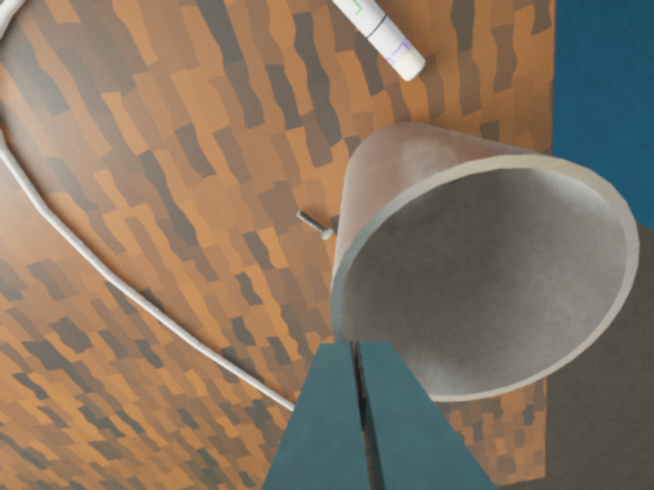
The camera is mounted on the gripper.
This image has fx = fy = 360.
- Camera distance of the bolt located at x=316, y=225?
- 7.6 inches
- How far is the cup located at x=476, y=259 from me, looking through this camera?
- 6.3 inches
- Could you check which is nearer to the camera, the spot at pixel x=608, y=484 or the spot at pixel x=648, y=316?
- The spot at pixel x=648, y=316
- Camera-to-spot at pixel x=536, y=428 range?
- 11.9 inches
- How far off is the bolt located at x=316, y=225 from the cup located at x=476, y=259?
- 3.2 inches
